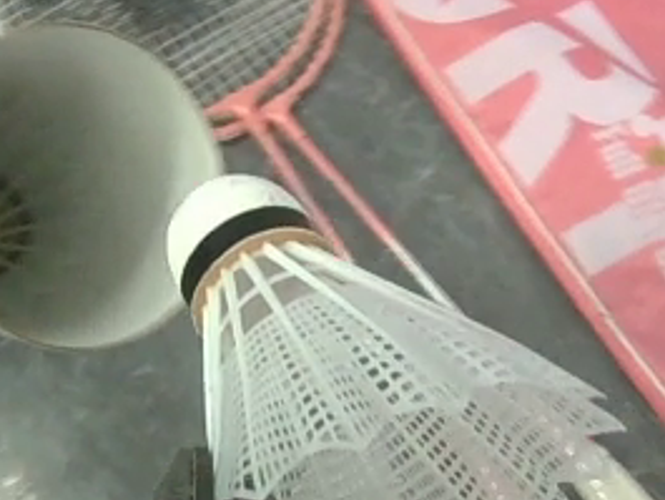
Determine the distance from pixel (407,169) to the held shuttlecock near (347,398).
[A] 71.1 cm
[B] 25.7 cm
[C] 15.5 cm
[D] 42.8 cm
[D] 42.8 cm
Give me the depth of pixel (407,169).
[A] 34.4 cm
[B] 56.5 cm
[B] 56.5 cm
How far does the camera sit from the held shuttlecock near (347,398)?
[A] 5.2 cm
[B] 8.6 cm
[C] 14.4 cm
[C] 14.4 cm
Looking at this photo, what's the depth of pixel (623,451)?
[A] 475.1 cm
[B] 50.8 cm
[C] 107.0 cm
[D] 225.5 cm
[B] 50.8 cm
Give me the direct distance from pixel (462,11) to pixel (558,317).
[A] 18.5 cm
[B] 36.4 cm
[A] 18.5 cm
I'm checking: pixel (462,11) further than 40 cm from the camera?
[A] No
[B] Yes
[B] Yes
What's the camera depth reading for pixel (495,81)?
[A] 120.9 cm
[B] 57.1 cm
[B] 57.1 cm
